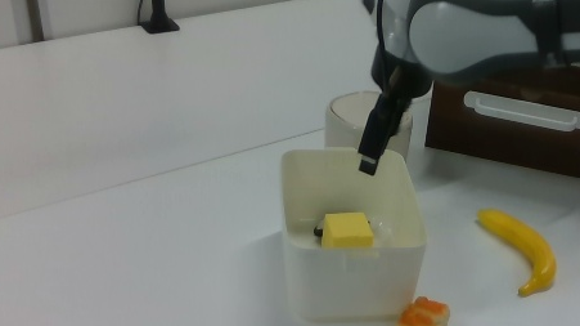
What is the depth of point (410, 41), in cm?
72.4
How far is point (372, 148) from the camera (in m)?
0.913
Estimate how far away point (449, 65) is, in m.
0.707
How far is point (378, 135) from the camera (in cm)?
89.2
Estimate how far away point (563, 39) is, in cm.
64.8
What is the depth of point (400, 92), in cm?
88.8
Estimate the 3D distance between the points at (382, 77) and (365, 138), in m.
0.071
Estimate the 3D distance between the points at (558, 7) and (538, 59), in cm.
5.0
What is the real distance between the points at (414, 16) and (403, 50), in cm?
13.6
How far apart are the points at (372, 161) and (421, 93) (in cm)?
10.3
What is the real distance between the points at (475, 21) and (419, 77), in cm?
20.5
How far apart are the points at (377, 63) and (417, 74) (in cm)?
5.0
